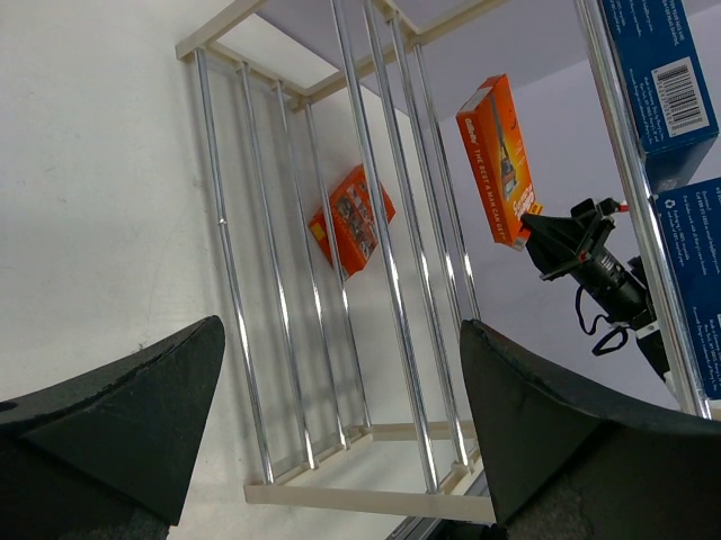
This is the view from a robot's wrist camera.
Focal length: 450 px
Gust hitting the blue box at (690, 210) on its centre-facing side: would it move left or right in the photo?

right

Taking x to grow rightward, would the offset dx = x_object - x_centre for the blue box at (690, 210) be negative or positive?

positive

